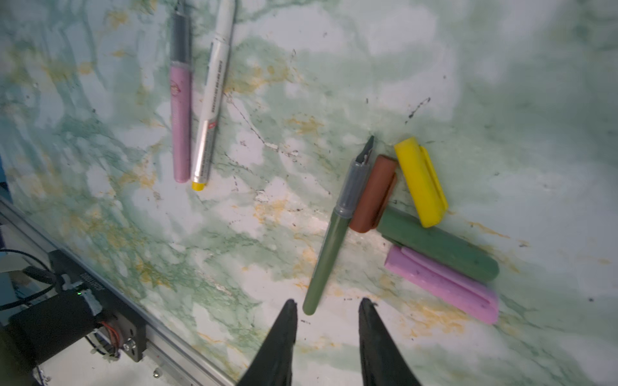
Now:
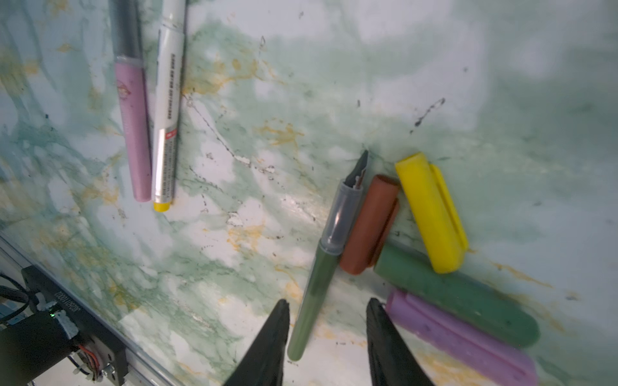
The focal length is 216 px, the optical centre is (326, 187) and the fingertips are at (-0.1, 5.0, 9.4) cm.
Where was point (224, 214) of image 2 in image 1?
[252, 192]
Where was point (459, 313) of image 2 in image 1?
[440, 257]
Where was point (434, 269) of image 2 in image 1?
[422, 224]
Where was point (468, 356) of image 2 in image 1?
[448, 293]
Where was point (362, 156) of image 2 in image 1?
[369, 140]
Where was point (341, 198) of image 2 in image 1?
[352, 173]
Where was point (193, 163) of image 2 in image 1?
[228, 150]
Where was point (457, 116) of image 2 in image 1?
[439, 110]
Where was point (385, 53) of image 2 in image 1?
[387, 64]
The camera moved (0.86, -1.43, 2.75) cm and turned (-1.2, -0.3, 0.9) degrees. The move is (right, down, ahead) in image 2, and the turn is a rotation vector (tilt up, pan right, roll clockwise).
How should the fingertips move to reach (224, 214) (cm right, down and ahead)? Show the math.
Match in image 1: (252, 192)
Lens distortion: small
Corrected for the turn = (252, 192) rotated by (1.2, 0.3, -0.9) degrees = (253, 189)
Disparity in x = 253 - 224 = 29 px
Pixels from centre = 253 - 326 = -73 px
Depth = (focal length * move right - pixels from centre * move ahead) / disparity = (216 * 0.86 - (-73) * 2.75) / 29 = (185.76 - (-200.75)) / 29 = 386.51 / 29 = 13.3 cm
Right of the camera = (x - centre x) * depth / focal length = (224 - 326) * 13.3 / 216 = -6.3 cm
Down from the camera = (y - centre y) * depth / focal length = (214 - 187) * 13.3 / 216 = 1.7 cm
From the fingertips = (right, down, depth) - fingertips = (-6.3, 1.7, 13.3) - (-0.1, 5.0, 9.4) = (-6.2, -3.3, 3.9) cm
Between the fingers? no
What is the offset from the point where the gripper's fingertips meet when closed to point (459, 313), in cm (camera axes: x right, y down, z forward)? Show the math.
Match in image 1: (440, 257)
Lens distortion: small
Corrected for the turn = (440, 257) rotated by (1.2, 0.3, -0.9) degrees = (442, 250)
Disparity in y = 250 - 313 = -63 px
Pixels from centre = 250 - 187 = 63 px
Depth = (focal length * move down - pixels from centre * move ahead) / disparity = (216 * (-1.43) - 63 * 2.75) / (-63) = (-308.88 - 173.25) / (-63) = -482.13 / (-63) = 7.7 cm
Right of the camera ≈ 4.7 cm
Down from the camera ≈ 4.2 cm
From the fingertips = (right, down, depth) - fingertips = (4.7, 4.2, 7.7) - (-0.1, 5.0, 9.4) = (4.8, -0.8, -1.7) cm
Between the fingers? maybe
